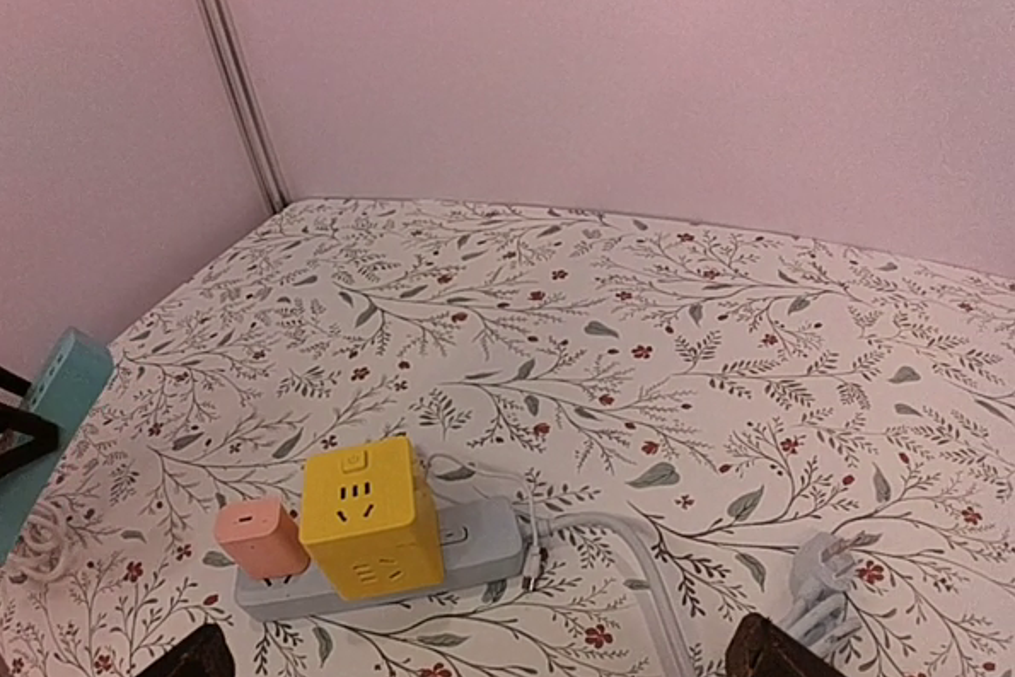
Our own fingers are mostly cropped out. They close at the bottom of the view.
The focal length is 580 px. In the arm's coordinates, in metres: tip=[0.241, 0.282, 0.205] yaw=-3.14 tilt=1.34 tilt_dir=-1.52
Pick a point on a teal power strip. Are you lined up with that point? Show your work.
Teal power strip: at (79, 369)
Where the gripper would land if it went straight down: below the image
Offset right in the image: about -0.240 m
Offset up in the image: about 0.183 m
Image right, in the arm's axes = (cos(yaw), sin(yaw)) = (cos(-3.14), sin(-3.14)) = (-1.000, -0.002)
Image up, in the arm's axes = (-sin(yaw), cos(yaw)) = (0.002, -1.000)
Move = offset right * image right + offset up * image up = -0.240 * (-1.000, -0.002) + 0.183 * (0.002, -1.000) = (0.240, -0.183) m
Goal = tip + move = (0.241, 0.282) + (0.240, -0.183) = (0.481, 0.099) m
Distance to move = sqrt(0.240^2 + (-0.183)^2) = 0.302 m
Lined up (within 0.02 m)? 0.302 >= 0.02, so no
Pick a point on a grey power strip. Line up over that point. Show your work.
Grey power strip: at (480, 534)
Where the gripper would land if it went straight down: below the image
Offset right in the image: about -0.031 m
Offset up in the image: about 0.148 m
Image right, in the arm's axes = (cos(yaw), sin(yaw)) = (cos(-3.14), sin(-3.14)) = (-1.000, -0.002)
Image up, in the arm's axes = (-sin(yaw), cos(yaw)) = (0.002, -1.000)
Move = offset right * image right + offset up * image up = -0.031 * (-1.000, -0.002) + 0.148 * (0.002, -1.000) = (0.031, -0.148) m
Goal = tip + move = (0.241, 0.282) + (0.031, -0.148) = (0.272, 0.134) m
Distance to move = sqrt(0.031^2 + (-0.148)^2) = 0.151 m
Lined up before the move (within 0.02 m)? 0.151 >= 0.02, so no
